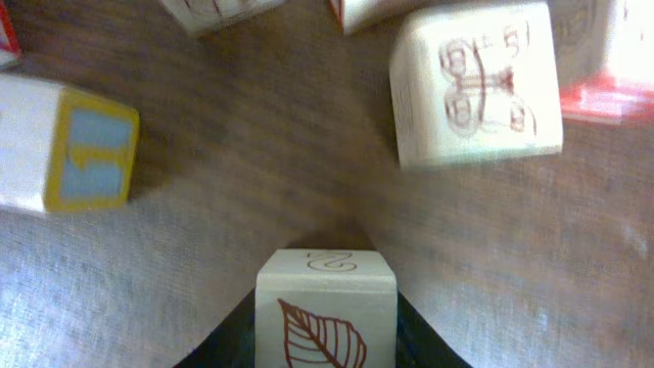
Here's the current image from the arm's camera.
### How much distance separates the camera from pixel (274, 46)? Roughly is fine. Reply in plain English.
I'd say 10 cm.

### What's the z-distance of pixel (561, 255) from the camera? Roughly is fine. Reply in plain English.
Around 10 cm.

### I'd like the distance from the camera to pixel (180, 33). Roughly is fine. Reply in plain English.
About 10 cm from the camera.

